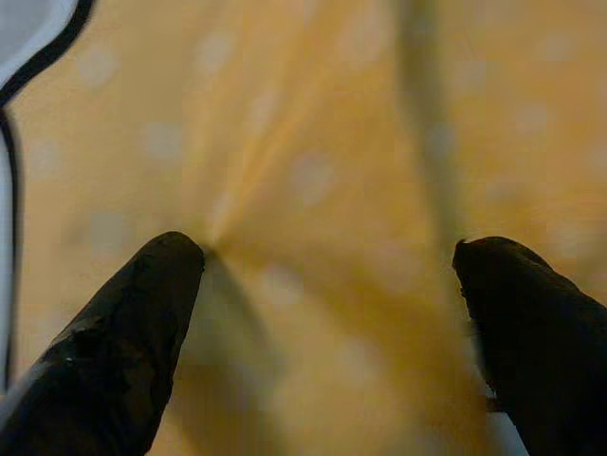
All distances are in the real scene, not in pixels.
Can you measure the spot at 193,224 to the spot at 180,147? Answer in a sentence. My estimate is 22 millimetres.
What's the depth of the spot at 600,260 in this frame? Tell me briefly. 106 millimetres from the camera.
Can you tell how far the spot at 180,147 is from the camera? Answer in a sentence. Its depth is about 106 millimetres.
